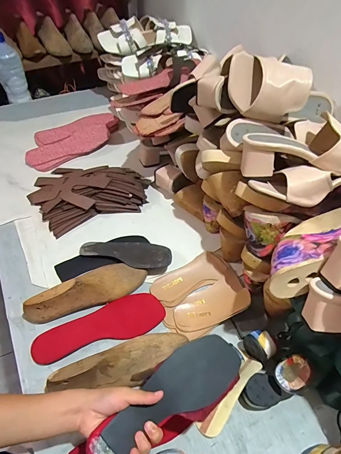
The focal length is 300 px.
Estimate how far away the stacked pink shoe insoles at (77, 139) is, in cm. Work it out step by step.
Edge pixels: (25, 159), (118, 119)
Physical size: about 29.3 cm
Apparent size = sqrt((118 - 25)^2 + (159 - 119)^2) = 101 px
Distance from the camera = focal length * physical size / apparent size = 300 * 29.3 / 101 = 87.0 cm
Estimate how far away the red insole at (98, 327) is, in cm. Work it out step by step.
Edge pixels: (30, 350), (163, 306)
Physical size: about 26.1 cm
Apparent size = sqrt((163 - 30)^2 + (350 - 306)^2) = 140 px
Distance from the camera = focal length * physical size / apparent size = 300 * 26.1 / 140 = 55.9 cm
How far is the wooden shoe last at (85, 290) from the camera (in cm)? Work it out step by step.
Edge pixels: (24, 318), (144, 271)
Physical size: about 24.9 cm
Apparent size = sqrt((144 - 24)^2 + (318 - 271)^2) = 129 px
Distance from the camera = focal length * physical size / apparent size = 300 * 24.9 / 129 = 57.9 cm
